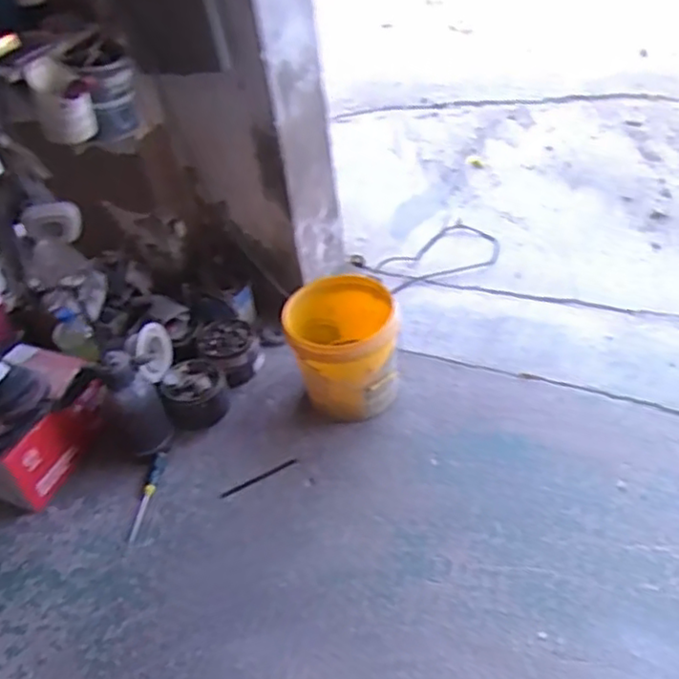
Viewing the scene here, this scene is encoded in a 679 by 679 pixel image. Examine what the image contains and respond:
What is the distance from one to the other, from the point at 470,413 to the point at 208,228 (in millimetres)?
847

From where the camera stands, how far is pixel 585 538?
1.320 metres

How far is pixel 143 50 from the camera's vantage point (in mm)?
1494

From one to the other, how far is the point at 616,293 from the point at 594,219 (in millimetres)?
463

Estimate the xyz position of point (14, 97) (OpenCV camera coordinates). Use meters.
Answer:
(-0.636, -0.474, 1.332)

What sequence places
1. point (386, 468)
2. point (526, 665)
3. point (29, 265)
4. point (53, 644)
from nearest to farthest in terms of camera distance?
point (526, 665), point (53, 644), point (386, 468), point (29, 265)

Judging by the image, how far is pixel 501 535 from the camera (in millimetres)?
1350

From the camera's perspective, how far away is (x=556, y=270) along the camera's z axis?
2057mm

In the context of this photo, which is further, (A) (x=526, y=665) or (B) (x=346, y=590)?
(B) (x=346, y=590)

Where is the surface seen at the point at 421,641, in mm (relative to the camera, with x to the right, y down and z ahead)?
(147, 542, 1209)

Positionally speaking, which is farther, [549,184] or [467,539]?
[549,184]

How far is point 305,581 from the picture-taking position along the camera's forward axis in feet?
4.315

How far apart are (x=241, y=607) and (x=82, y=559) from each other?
0.389 m

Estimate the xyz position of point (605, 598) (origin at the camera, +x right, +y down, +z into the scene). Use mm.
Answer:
(489, 475, 1233)

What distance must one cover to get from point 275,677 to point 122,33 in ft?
4.362

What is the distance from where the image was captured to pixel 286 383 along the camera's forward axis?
1.691 m

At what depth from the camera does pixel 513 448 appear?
1.491 m

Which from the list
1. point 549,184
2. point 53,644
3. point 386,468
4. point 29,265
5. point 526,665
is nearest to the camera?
point 526,665

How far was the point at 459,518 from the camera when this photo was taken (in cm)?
138.4

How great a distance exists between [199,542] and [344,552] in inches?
12.00

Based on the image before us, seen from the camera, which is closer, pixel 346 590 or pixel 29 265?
pixel 346 590

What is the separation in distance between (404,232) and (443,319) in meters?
0.581

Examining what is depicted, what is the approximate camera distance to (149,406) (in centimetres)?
159.4
